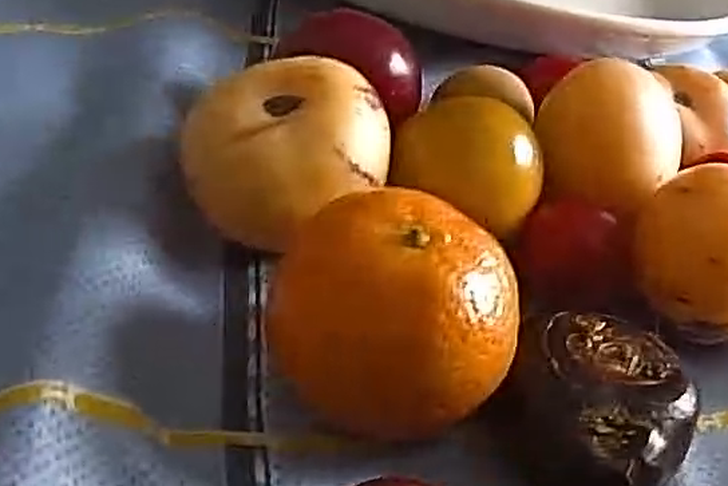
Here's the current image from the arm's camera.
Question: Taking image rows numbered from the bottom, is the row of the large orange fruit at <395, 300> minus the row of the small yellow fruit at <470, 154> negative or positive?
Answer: negative

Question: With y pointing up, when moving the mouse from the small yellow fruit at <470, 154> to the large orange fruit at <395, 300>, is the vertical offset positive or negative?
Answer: negative

